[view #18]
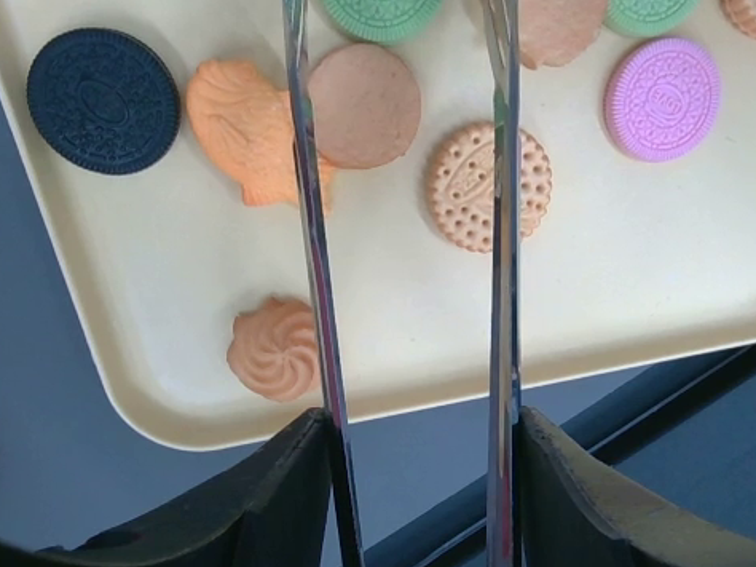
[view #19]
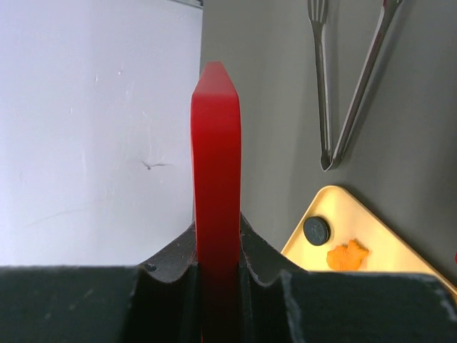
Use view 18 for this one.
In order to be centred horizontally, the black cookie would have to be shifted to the right.
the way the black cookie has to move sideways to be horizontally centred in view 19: left.
